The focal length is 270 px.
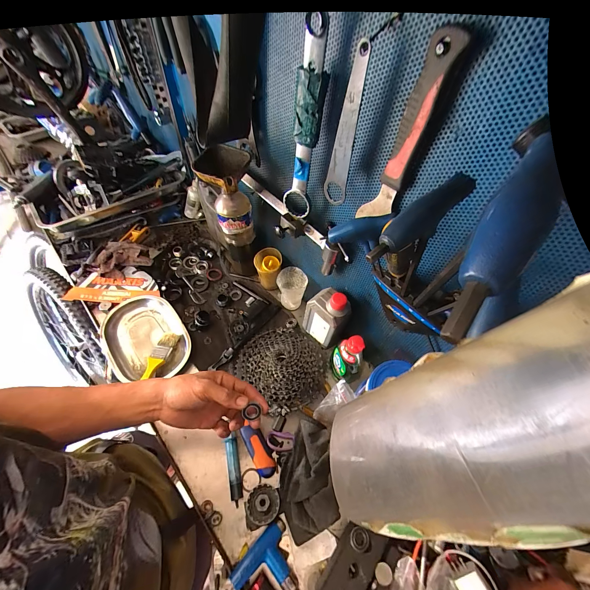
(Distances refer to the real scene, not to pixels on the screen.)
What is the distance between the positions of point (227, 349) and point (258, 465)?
0.234 m

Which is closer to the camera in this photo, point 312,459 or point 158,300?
point 312,459

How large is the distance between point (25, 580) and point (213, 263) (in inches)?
25.25

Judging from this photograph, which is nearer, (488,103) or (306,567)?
(488,103)

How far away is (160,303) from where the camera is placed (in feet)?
2.075

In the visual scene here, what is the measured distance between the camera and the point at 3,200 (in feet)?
5.985

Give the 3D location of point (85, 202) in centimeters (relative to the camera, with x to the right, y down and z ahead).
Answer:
(-54.7, -24.2, 69.7)

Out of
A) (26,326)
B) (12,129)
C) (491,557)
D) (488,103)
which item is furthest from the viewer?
(26,326)

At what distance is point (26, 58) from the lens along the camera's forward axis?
0.470 meters

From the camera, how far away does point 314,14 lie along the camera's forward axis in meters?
0.290

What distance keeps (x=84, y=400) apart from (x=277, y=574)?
0.376 metres

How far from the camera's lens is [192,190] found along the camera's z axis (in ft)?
2.514

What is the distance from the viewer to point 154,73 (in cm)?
61.6

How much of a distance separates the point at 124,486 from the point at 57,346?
1.232 meters

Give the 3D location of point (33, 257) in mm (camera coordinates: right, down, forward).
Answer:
(-1056, -150, 1079)

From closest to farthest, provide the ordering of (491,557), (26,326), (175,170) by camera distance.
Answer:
(491,557), (175,170), (26,326)

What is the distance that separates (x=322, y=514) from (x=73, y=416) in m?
0.378

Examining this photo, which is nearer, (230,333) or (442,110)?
(442,110)

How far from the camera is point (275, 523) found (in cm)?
42.6

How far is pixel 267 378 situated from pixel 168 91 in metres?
0.731

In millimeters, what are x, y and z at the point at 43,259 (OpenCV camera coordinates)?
(-1012, -145, 1077)

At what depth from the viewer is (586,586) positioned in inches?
13.33

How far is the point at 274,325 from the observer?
0.648m
